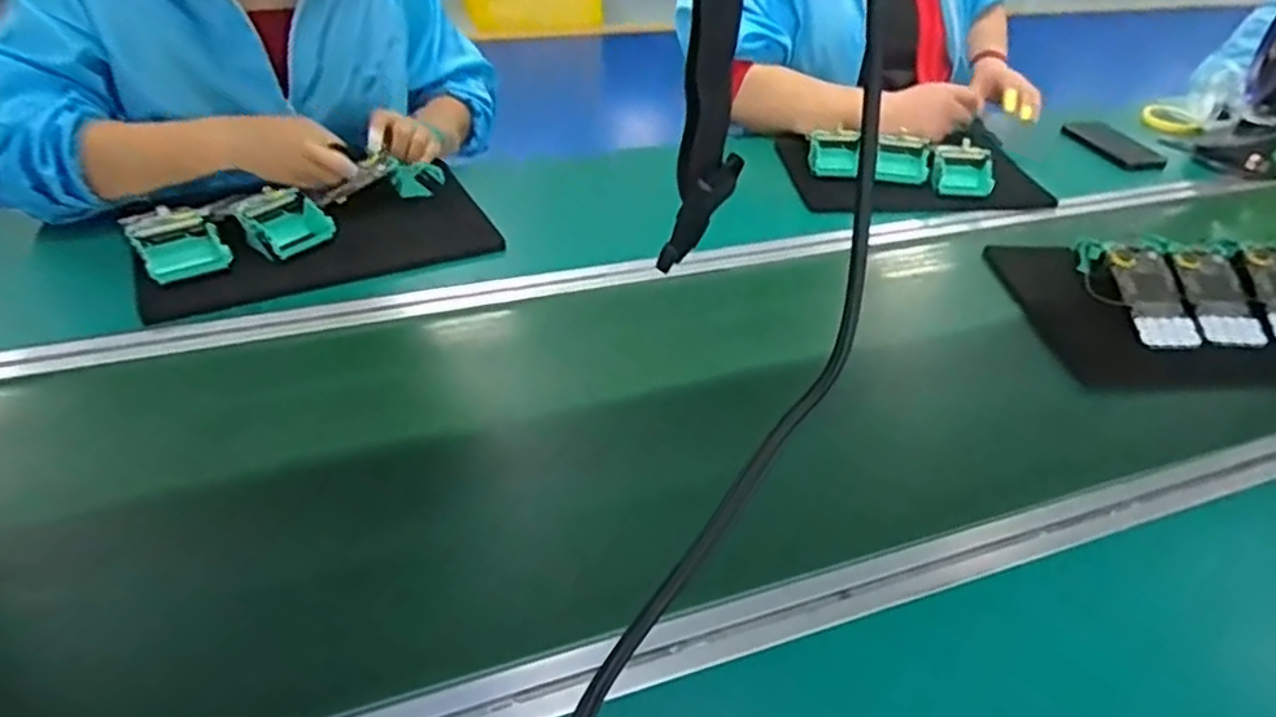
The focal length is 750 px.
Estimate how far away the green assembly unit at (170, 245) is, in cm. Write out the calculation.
Endpoints: (134, 254), (218, 232)
Real span ~ 8.3 cm
Apparent span = sqrt((218 - 134)**2 + (254 - 232)**2) = 87 px
Depth = focal length * real span / apparent span = 750 * 8.3 / 87 = 71.6 cm
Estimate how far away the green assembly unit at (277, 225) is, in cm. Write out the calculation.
Endpoints: (248, 242), (320, 207)
Real span ~ 8.1 cm
Apparent span = sqrt((320 - 248)**2 + (242 - 207)**2) = 80 px
Depth = focal length * real span / apparent span = 750 * 8.1 / 80 = 75.9 cm
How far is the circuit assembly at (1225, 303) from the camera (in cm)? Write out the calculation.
Endpoints: (1193, 247), (1240, 347)
Real span ~ 12.1 cm
Apparent span = sqrt((1240 - 1193)**2 + (347 - 247)**2) = 110 px
Depth = focal length * real span / apparent span = 750 * 12.1 / 110 = 82.5 cm
